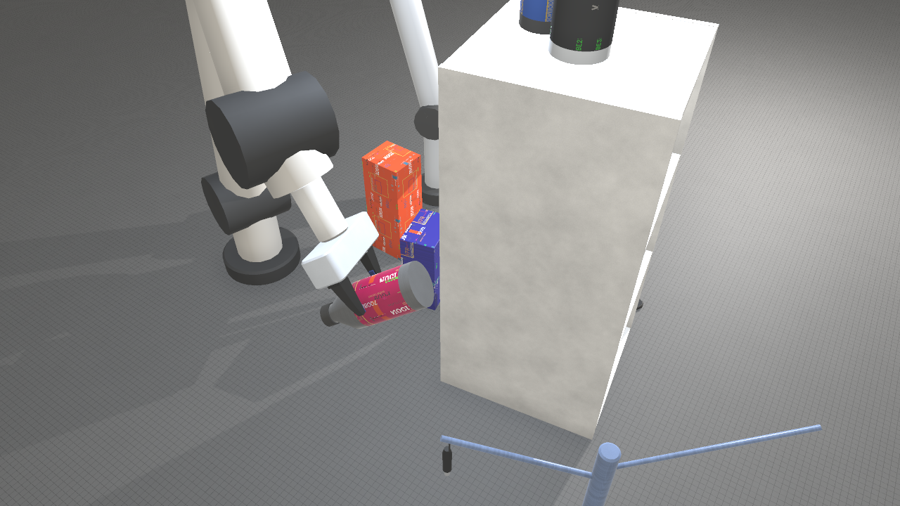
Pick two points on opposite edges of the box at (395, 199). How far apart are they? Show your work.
Actual size: about 10.1 cm
Edges: (366, 203), (421, 197)
Size in pixels = sqrt((421 - 366)^2 + (203 - 197)^2) = 55 px
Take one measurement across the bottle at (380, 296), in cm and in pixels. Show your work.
Actual size: about 15.7 cm
Edges: (320, 317), (431, 280)
Size in pixels = sqrt((431 - 320)^2 + (317 - 280)^2) = 117 px
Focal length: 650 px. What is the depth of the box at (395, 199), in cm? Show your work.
Distance = focal length * actual size / size in pixels = 650 * 10.1 / 55 = 119.4 cm
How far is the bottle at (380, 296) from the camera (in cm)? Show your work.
Distance = focal length * actual size / size in pixels = 650 * 15.7 / 117 = 87.2 cm
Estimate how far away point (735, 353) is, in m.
1.079
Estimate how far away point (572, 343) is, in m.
0.845
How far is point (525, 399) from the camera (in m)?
0.965
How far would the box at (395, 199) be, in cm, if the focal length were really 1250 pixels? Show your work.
Distance = focal length * actual size / size in pixels = 1250 * 10.1 / 55 = 229.5 cm
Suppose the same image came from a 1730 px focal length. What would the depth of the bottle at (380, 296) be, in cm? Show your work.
Distance = focal length * actual size / size in pixels = 1730 * 15.7 / 117 = 232.1 cm
